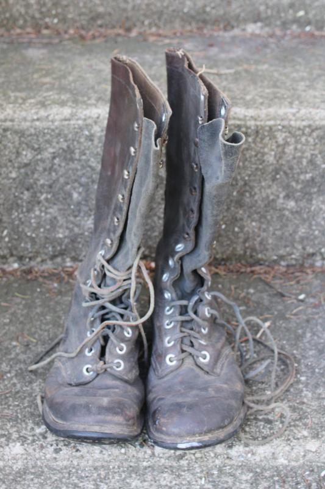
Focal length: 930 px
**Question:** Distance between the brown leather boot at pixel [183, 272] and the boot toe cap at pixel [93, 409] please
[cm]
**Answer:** Measured in 3D, the distance from the brown leather boot at pixel [183, 272] to the boot toe cap at pixel [93, 409] is 18.5 centimeters.

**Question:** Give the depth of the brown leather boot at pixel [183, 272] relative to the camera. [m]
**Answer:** The depth of the brown leather boot at pixel [183, 272] is 1.033 meters.

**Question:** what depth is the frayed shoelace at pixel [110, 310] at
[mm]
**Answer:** In camera coordinates, the frayed shoelace at pixel [110, 310] has a depth of 1013 millimeters.

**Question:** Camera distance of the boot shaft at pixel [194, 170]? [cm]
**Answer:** The distance between the lens and the boot shaft at pixel [194, 170] is 99.3 centimeters.

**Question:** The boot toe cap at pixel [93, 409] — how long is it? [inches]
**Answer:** The object referred to as the boot toe cap at pixel [93, 409] is roughly 4.0 inches long.

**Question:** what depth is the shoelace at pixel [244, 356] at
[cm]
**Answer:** The shoelace at pixel [244, 356] appears at a camera distance of 108.2 centimeters.

